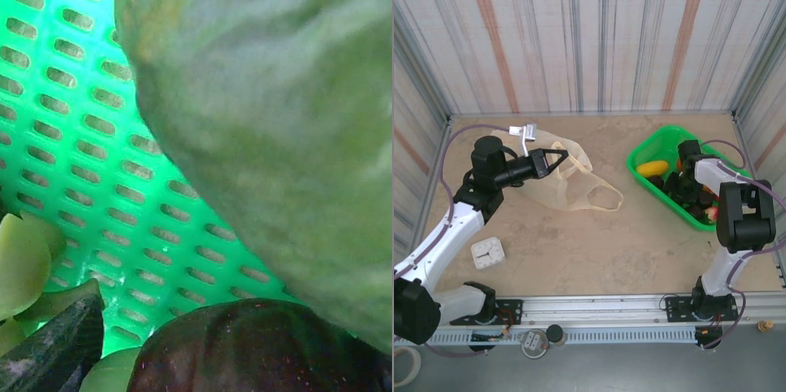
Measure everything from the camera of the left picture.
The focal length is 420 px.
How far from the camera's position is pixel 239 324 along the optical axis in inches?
2.93

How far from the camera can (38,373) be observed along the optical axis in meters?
0.071

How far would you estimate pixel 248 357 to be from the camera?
69mm

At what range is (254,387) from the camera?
0.065 metres

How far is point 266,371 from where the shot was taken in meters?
0.067

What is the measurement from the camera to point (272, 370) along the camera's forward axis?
0.221ft

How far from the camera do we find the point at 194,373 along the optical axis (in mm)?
68

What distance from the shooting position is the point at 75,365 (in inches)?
3.31
